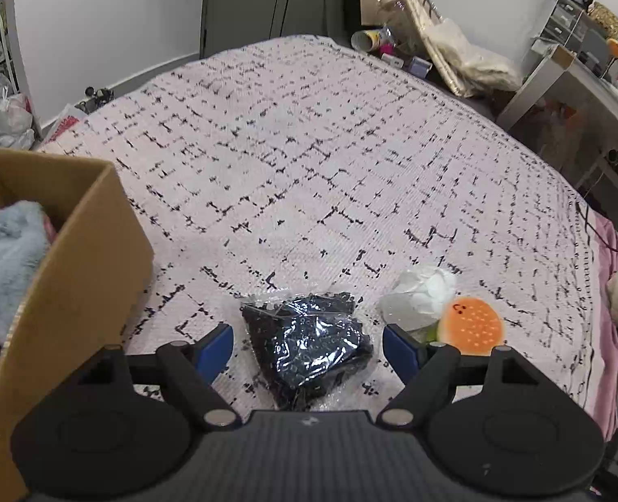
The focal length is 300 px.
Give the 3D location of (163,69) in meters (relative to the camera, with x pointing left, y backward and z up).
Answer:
(0.697, -1.144, 0.873)

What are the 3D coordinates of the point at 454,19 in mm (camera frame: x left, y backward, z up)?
(-456, -663, 731)

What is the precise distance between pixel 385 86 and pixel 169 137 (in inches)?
13.39

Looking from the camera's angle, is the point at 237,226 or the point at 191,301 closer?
the point at 191,301

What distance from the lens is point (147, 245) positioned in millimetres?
164

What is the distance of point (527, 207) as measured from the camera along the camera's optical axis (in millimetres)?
314

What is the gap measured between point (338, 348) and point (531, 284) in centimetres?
20.8

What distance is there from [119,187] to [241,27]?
1.393 metres

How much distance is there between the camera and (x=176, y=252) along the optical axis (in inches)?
8.03

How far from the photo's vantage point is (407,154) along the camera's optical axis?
0.316 m

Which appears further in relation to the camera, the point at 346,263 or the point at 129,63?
the point at 129,63

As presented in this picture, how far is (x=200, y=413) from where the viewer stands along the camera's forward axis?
0.059 m

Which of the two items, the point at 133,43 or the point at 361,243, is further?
the point at 133,43

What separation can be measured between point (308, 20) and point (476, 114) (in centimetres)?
87.0

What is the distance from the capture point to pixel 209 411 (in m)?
0.061

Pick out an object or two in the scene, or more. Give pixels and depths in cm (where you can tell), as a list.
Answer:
- patterned bedspread (312, 156): 27.8 cm
- cardboard box (84, 270): 10.9 cm
- clear plastic bag (312, 343)
- orange-and-green burger plush (473, 321): 16.9 cm

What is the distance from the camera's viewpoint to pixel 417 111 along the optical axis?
15.67 inches

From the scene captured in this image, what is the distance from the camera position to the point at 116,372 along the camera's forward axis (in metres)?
0.070
